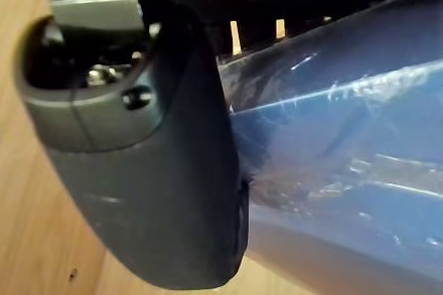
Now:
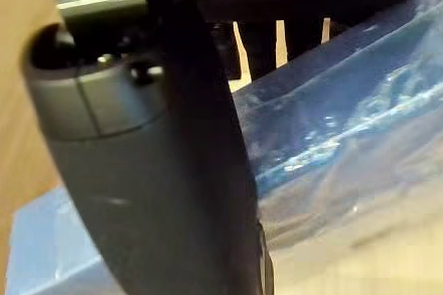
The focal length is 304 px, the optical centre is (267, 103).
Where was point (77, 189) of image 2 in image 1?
on the gripper
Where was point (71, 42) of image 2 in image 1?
on the gripper
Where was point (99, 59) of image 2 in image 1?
on the gripper
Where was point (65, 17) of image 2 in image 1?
on the gripper
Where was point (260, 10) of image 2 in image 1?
on the gripper
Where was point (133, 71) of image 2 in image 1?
on the gripper
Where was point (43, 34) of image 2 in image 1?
on the gripper
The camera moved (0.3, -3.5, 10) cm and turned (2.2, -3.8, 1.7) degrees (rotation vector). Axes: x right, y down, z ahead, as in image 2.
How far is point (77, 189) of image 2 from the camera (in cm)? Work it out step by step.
Same point in image 1: it moves with the camera, so can't triangulate
Depth by eye ≈ 5.5 cm
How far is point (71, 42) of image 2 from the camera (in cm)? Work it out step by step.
Same point in image 1: it moves with the camera, so can't triangulate
Depth by eye ≈ 5.1 cm
